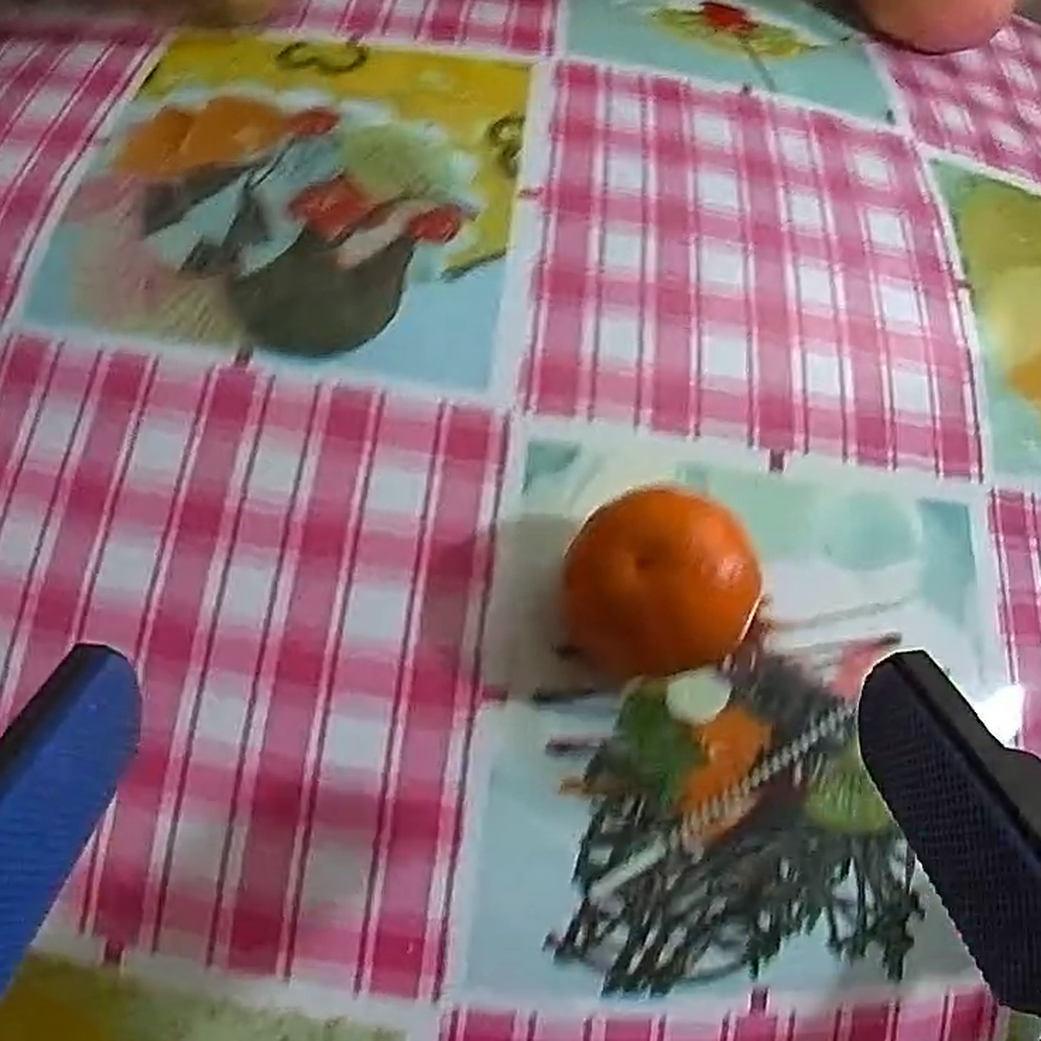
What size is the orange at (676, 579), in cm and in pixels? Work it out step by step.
Physical size ≈ 3.7 cm
Edge pixels: (563, 592), (758, 570)
Apparent size = sqrt((758 - 563)^2 + (592 - 570)^2) = 196 px
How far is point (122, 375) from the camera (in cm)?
18.5
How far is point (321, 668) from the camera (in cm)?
16.2
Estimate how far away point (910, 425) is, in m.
0.20
